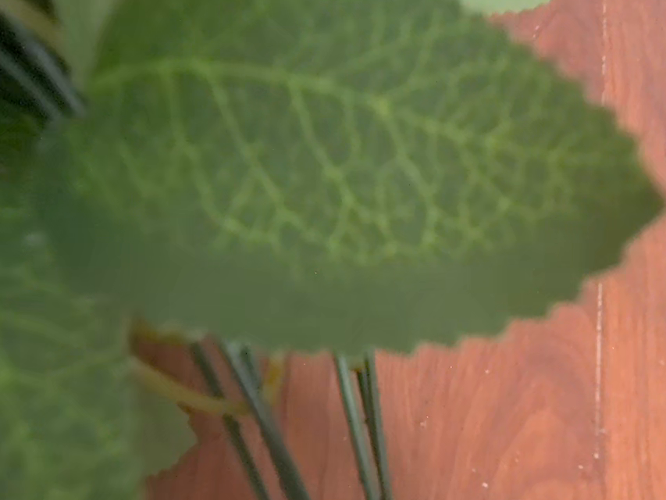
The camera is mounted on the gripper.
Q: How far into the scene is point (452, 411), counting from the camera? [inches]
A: Roughly 5.0 in
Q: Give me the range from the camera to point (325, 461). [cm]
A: Roughly 11.0 cm
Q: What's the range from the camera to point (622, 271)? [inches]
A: Roughly 6.6 in
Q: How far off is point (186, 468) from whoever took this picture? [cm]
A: Roughly 10.1 cm
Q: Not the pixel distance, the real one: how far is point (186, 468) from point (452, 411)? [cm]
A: Roughly 6.4 cm
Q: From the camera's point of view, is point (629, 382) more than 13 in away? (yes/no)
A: No
